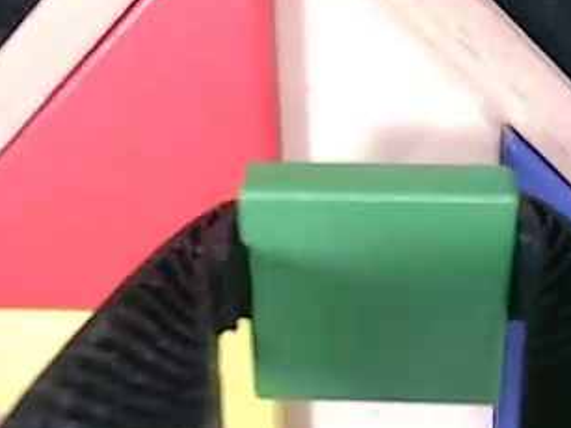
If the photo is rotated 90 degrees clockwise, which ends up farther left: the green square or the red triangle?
the green square
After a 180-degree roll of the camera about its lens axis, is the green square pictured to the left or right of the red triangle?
left
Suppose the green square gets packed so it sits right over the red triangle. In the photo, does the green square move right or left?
left
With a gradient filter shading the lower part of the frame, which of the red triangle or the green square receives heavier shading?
the green square
